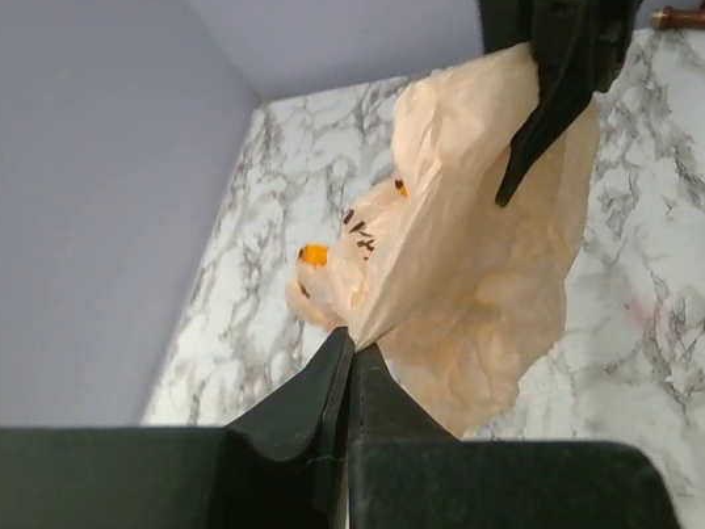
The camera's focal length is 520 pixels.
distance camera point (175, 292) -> About 78.7 cm.
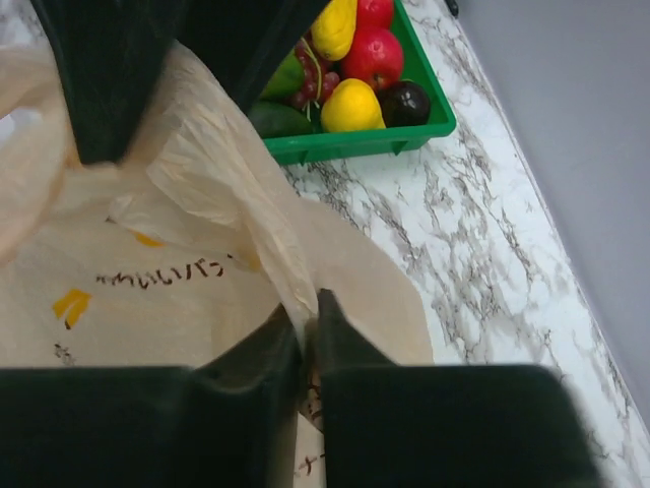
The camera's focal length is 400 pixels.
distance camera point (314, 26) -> About 43.1 cm.
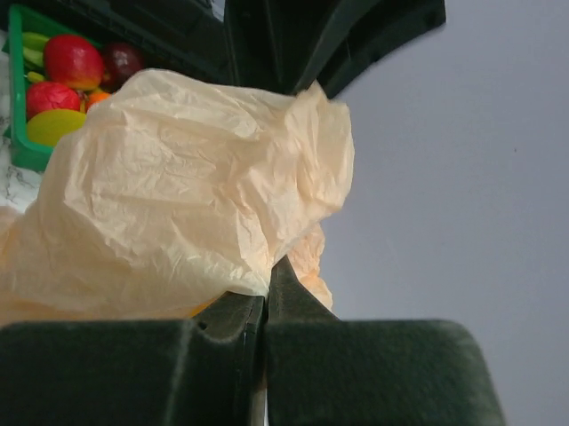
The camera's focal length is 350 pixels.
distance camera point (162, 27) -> About 57.2 cm.
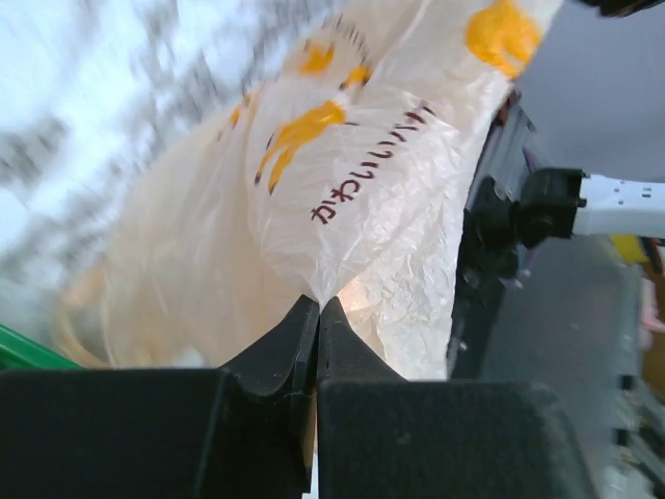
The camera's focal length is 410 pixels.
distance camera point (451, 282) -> About 16.2 cm.
